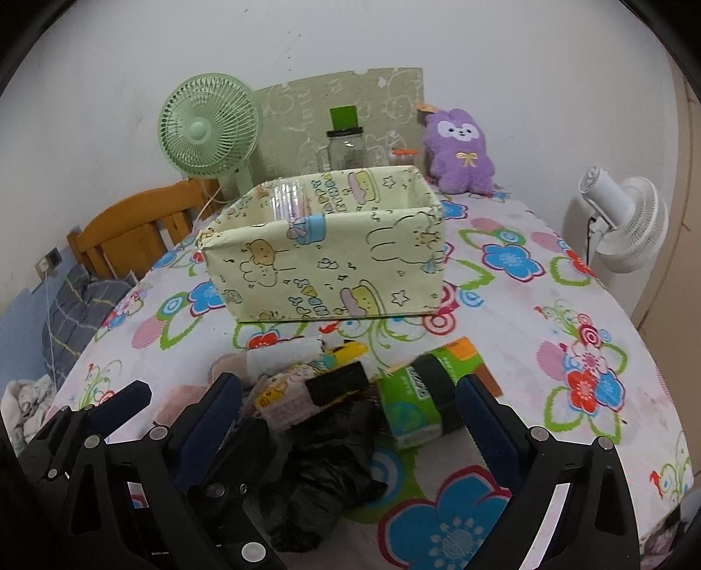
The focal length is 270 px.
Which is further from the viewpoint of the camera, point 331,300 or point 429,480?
point 331,300

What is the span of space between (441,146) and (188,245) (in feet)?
1.759

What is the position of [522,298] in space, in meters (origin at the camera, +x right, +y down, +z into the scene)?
(0.167, -0.002, 0.222)

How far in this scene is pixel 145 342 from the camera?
24.8cm

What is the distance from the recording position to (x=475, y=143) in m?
0.427

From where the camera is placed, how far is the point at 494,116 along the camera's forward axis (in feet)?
1.515

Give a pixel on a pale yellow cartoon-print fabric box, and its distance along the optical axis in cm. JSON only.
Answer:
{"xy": [327, 263], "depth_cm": 19.5}

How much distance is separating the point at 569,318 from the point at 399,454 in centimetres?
19.9

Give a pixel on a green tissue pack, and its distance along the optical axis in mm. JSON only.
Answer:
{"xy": [420, 394], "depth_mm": 141}

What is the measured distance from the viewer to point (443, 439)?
14.1 centimetres

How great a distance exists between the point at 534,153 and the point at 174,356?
830 millimetres

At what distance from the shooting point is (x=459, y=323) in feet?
0.699

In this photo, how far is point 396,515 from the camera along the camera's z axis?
10.9 centimetres

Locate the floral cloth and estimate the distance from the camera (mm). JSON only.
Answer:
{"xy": [568, 329], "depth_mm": 181}

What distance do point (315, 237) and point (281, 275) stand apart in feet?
0.146

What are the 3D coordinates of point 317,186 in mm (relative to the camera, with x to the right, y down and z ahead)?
(-36, -134, 295)

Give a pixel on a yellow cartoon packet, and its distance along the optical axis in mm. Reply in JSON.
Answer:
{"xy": [284, 394], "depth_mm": 133}

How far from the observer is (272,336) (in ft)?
0.763

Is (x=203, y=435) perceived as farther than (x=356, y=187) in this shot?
No

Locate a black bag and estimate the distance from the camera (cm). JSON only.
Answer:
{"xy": [324, 472], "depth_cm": 10.8}

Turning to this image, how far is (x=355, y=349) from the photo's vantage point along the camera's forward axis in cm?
15.2

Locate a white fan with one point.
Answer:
[621,219]

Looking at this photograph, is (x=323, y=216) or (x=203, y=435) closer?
(x=203, y=435)
